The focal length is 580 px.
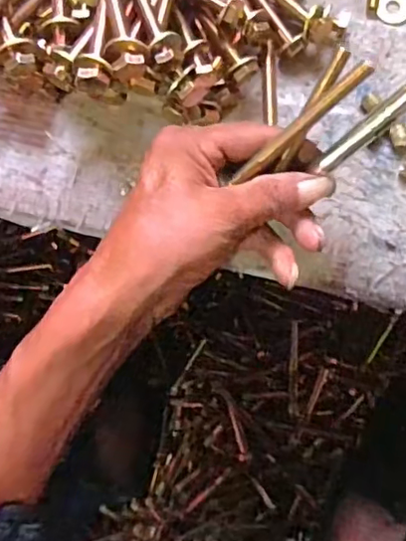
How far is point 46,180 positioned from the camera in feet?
1.207

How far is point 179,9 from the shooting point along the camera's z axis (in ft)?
1.172

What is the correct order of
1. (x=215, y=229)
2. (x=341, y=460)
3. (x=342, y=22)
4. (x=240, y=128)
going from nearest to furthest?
1. (x=215, y=229)
2. (x=240, y=128)
3. (x=342, y=22)
4. (x=341, y=460)

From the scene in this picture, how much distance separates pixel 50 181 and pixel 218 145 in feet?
0.427

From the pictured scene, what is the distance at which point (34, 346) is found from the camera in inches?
11.02

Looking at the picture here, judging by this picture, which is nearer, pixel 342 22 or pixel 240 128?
pixel 240 128

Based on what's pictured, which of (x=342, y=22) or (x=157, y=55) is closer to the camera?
(x=157, y=55)

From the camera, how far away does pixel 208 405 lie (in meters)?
0.715

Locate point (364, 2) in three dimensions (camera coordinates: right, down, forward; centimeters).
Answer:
(11.3, -18.7, 37.5)

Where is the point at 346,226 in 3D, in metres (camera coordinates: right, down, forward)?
(0.091, -0.029, 0.359)

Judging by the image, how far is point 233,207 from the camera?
0.900 ft

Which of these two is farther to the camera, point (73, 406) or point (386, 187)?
point (386, 187)

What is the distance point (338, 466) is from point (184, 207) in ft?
1.735

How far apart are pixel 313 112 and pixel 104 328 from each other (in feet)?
0.482

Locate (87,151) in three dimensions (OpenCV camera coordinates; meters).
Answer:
(-0.075, -0.078, 0.370)

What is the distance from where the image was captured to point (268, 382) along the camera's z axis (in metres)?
0.688

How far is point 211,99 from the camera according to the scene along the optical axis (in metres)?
0.365

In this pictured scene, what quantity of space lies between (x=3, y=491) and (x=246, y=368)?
42.3 cm

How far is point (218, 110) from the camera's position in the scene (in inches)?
14.41

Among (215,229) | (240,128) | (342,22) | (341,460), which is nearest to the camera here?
(215,229)

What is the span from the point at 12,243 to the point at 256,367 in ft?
1.209

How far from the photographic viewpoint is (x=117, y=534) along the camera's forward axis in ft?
2.588

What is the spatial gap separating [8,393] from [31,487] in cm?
5.4
